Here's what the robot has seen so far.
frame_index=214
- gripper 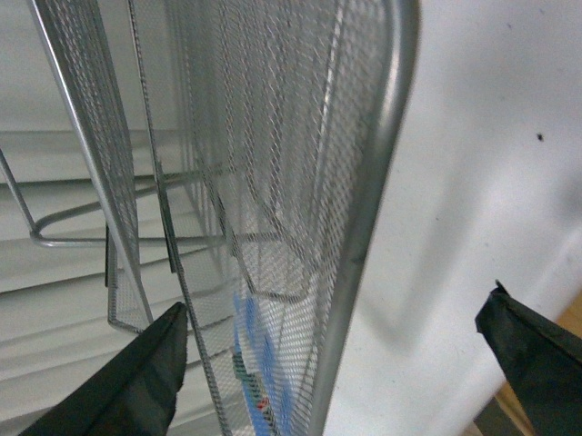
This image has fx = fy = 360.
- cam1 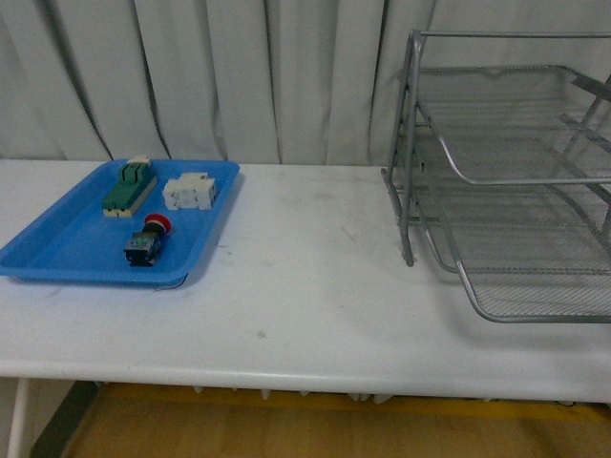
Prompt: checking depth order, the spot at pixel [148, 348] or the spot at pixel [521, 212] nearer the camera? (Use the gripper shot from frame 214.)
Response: The spot at pixel [148, 348].

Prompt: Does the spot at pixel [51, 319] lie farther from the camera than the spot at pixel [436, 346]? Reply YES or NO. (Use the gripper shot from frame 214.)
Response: YES.

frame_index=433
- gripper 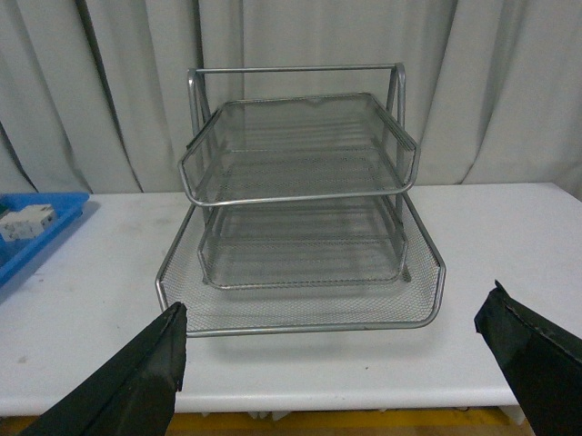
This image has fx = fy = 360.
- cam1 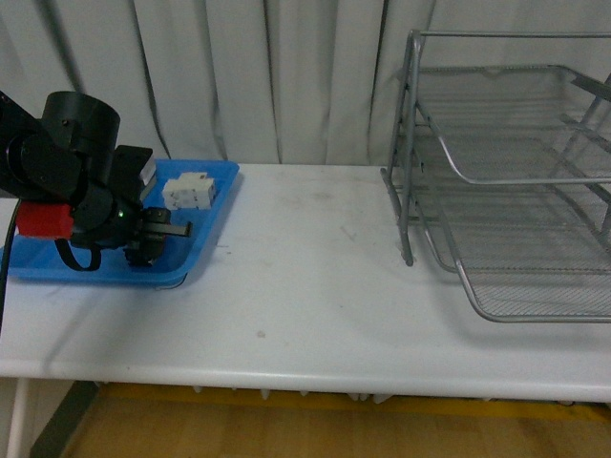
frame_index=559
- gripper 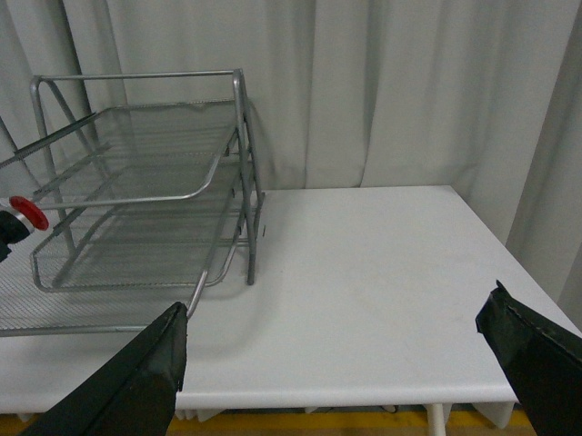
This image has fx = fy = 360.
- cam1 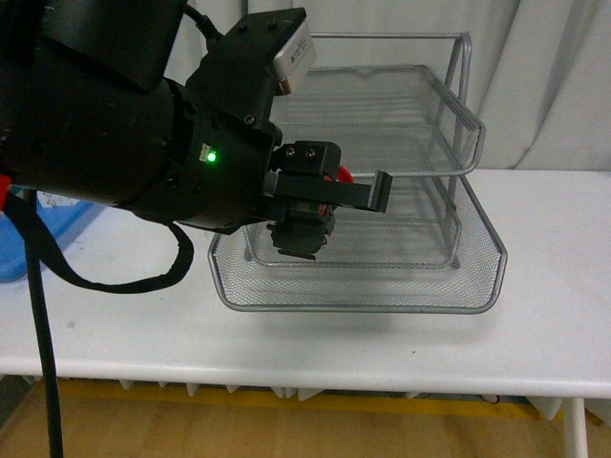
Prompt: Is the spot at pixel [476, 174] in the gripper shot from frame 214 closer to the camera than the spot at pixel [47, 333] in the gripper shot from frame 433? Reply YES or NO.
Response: YES.

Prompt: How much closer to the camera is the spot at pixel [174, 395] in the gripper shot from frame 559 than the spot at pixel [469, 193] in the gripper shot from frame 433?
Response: 0.62m.

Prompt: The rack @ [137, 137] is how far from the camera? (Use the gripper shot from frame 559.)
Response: 0.62m.

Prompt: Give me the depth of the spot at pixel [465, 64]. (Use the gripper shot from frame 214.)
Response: 0.16m.

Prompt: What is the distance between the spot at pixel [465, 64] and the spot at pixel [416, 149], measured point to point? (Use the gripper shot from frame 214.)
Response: 0.05m.

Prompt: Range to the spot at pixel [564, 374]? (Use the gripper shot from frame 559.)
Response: 0.07m.

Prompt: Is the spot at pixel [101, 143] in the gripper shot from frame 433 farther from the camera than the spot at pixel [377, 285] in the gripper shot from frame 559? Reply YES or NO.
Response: YES.

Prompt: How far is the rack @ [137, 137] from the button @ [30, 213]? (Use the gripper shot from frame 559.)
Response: 0.32m.

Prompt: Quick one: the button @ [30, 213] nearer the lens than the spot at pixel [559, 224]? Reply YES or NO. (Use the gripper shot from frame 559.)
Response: YES.

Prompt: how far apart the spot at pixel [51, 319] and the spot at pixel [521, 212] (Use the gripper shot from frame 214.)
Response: 0.69m.

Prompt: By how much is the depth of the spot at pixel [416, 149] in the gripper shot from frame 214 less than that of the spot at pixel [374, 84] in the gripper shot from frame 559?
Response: 0.44m.

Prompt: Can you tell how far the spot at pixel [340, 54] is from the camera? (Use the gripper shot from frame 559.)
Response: 0.60m.

